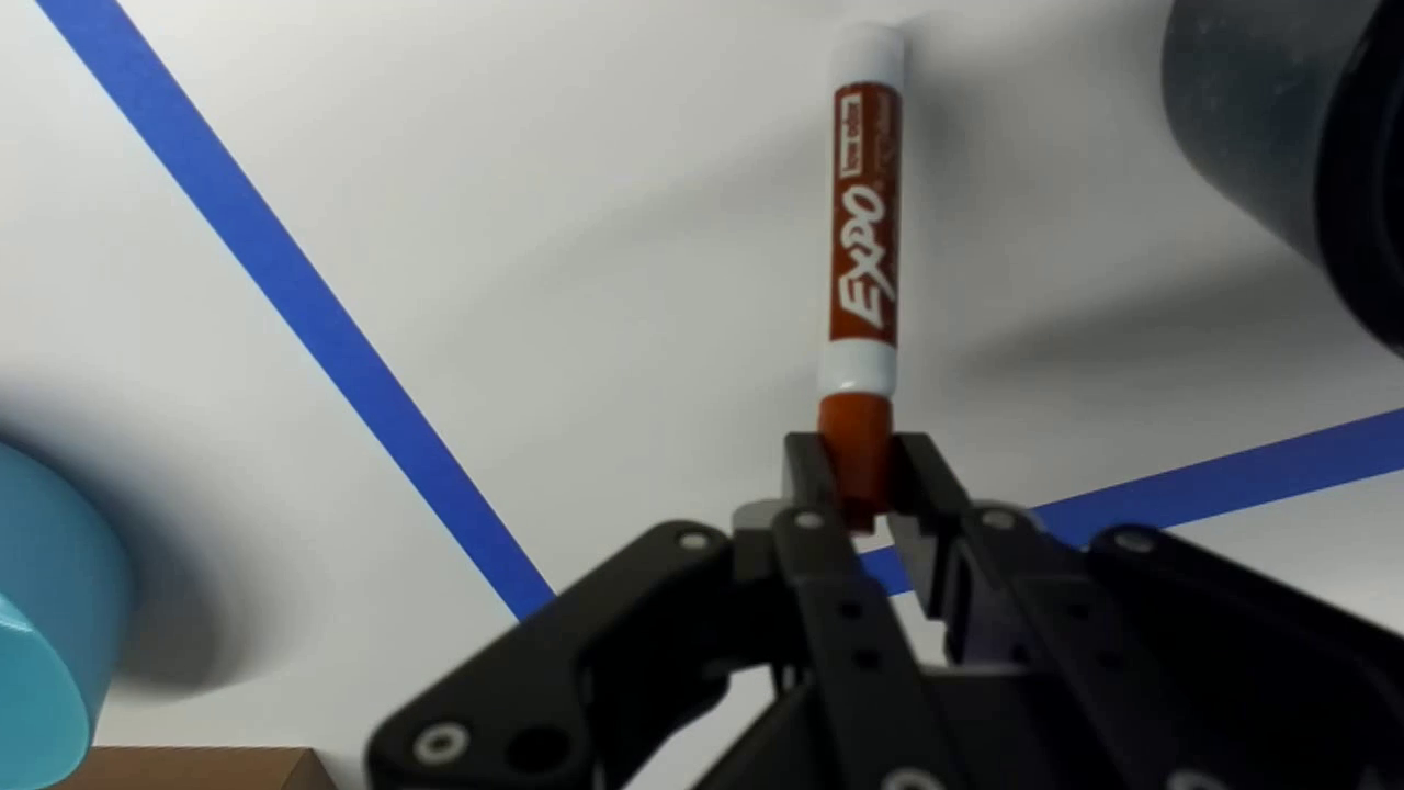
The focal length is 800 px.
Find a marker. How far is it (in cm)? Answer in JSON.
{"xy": [864, 160], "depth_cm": 18.2}
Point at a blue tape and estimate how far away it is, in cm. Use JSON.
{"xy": [110, 56], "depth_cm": 24.0}
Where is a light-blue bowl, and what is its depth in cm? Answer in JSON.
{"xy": [66, 572], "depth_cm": 30.4}
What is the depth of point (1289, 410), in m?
0.253
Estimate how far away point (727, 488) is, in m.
0.295
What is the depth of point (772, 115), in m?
0.225
